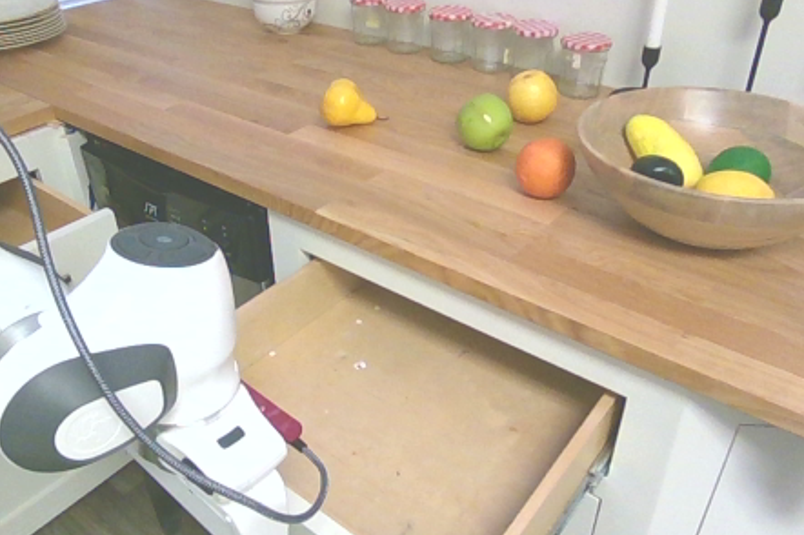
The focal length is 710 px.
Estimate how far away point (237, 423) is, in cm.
52.8
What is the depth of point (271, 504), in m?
0.52
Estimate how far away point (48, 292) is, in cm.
47.4
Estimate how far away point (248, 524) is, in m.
0.51
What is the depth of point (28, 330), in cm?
43.1
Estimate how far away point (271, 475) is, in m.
0.53
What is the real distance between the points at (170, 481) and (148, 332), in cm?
19.8
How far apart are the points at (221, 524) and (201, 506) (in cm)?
2.6
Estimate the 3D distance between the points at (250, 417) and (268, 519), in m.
0.07
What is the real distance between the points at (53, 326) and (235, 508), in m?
0.18
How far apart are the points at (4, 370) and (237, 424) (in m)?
0.17
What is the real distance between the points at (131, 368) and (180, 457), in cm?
10.4
